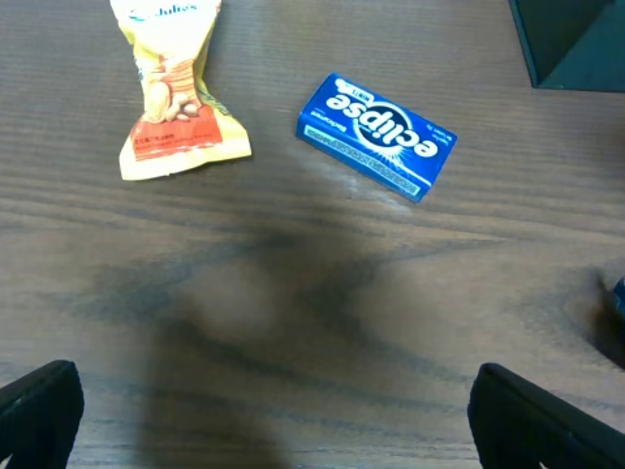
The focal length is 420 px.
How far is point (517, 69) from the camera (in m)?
0.267
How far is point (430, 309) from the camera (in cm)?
20.4
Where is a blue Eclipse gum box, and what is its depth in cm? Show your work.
Pixel: (363, 129)
Endpoints: (310, 99), (441, 171)
Span in the image = sqrt((441 - 310)**2 + (171 - 99)**2) = 149 px
True span ~ 7.6 cm
Distance = focal length * true span / span in the image = 420 * 7.6 / 149 = 21.4 cm
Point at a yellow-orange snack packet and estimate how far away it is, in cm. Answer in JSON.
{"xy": [186, 134], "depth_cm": 21.0}
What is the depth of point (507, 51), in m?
0.272
